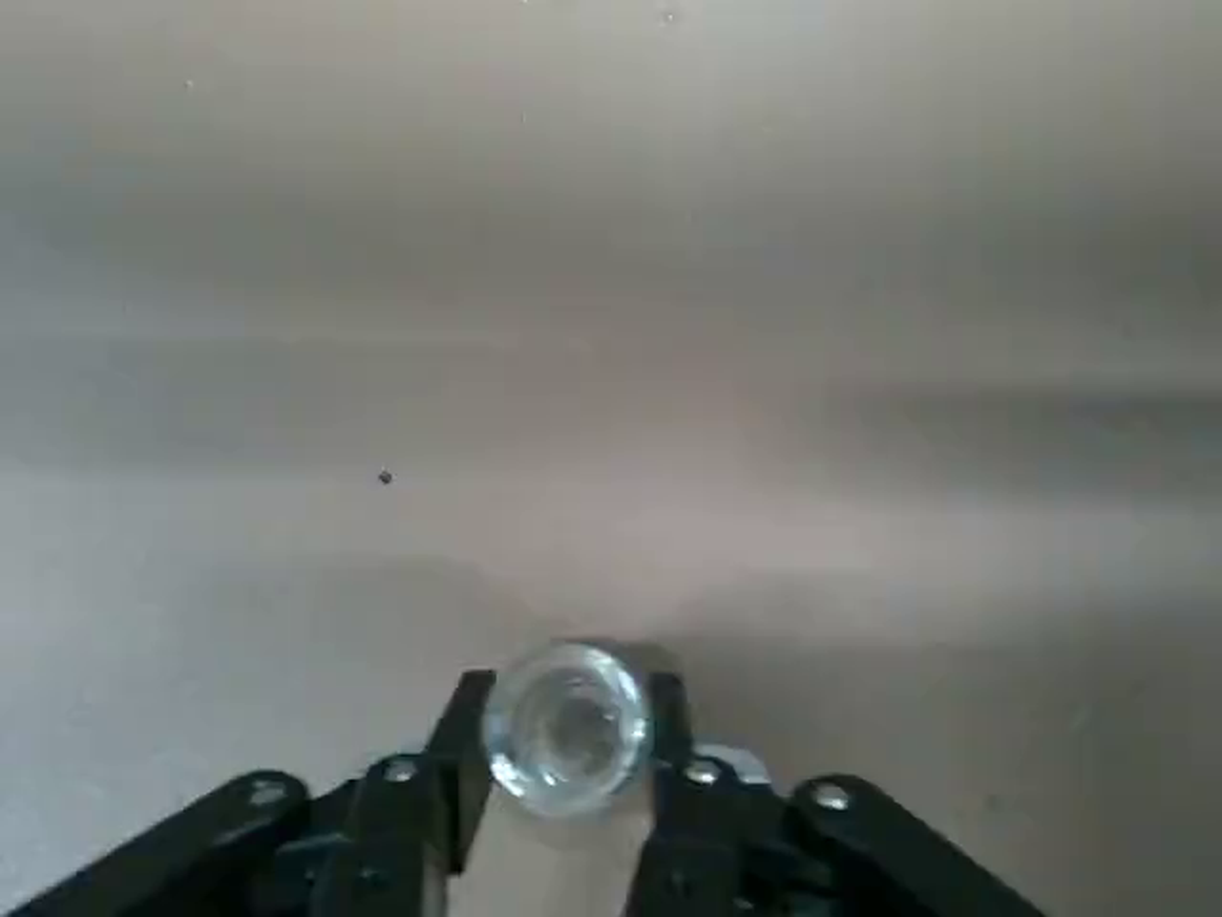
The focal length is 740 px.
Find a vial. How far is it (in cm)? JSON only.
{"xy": [564, 725], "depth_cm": 13.8}
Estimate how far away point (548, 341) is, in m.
0.206
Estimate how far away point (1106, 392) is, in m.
0.216
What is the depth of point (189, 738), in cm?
16.8
